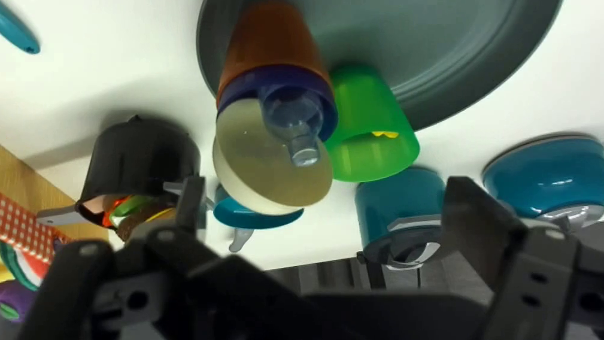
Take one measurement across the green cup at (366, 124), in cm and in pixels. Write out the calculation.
Physical span: about 10.1 cm
Opposite edges: (352, 65), (381, 180)
Span in pixels = sqrt((381 - 352)^2 + (180 - 65)^2) = 119 px
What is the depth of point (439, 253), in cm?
50.3
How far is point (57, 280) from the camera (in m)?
0.098
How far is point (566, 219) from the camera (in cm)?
47.3
